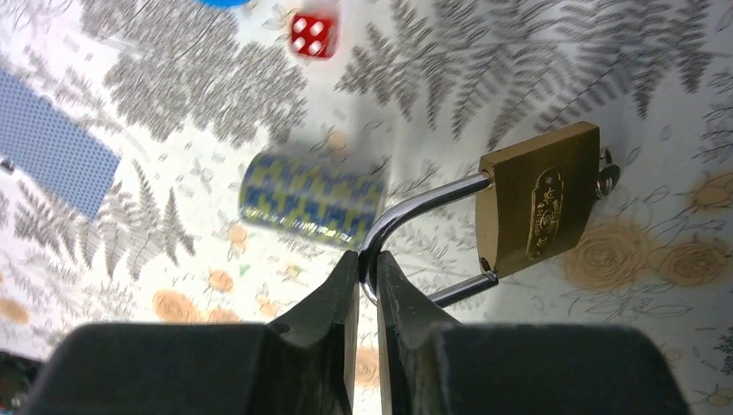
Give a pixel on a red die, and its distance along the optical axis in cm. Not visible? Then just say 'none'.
(313,35), 16 cm

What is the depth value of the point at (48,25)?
The image puts the point at (48,25) at a depth of 20 cm.

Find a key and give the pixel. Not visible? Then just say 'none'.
(608,177)

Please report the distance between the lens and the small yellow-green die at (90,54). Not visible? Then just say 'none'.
none

